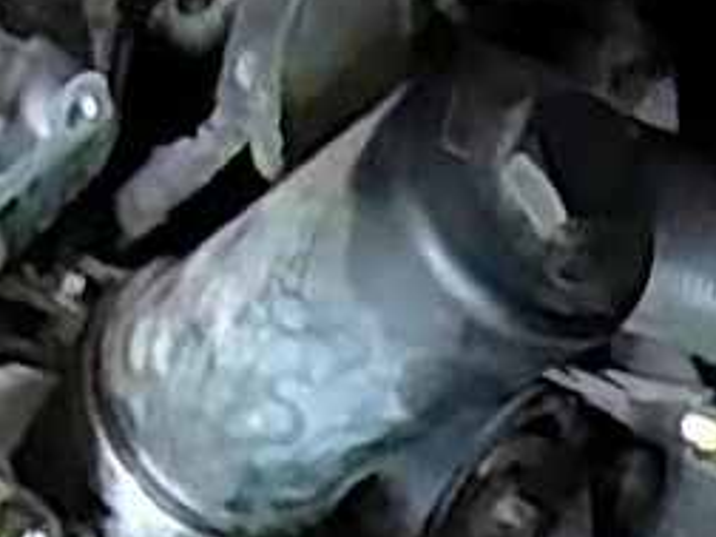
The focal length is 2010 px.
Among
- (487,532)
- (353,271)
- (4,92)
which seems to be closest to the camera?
(4,92)

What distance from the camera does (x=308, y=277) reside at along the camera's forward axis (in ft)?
1.289

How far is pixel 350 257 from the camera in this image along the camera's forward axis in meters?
0.382

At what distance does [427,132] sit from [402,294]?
31mm

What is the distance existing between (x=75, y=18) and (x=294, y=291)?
0.088m

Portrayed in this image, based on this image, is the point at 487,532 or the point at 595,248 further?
the point at 487,532

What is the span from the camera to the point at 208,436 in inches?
17.02

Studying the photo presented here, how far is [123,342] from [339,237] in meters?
0.088

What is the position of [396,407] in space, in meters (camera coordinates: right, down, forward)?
(0.008, 0.028, 0.401)

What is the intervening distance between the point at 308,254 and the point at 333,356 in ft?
0.069

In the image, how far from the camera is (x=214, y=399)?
42.5 cm

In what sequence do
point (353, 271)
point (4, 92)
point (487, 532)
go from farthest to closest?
point (487, 532) > point (353, 271) > point (4, 92)

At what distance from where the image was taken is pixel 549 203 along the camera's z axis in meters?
0.368

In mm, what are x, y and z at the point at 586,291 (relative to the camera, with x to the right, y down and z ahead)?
(43, 4, 375)

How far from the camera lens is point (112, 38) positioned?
0.437 m

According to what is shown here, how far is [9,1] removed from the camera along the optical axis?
17.80 inches

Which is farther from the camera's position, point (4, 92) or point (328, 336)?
point (328, 336)

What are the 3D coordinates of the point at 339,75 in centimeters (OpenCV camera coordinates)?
(-0.5, -5.1, 52.9)

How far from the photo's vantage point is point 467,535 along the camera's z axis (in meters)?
0.506

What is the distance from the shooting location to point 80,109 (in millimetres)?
345

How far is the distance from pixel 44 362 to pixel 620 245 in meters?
0.139

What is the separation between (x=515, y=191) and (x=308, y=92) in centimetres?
17.1

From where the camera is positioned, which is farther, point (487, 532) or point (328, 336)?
point (487, 532)
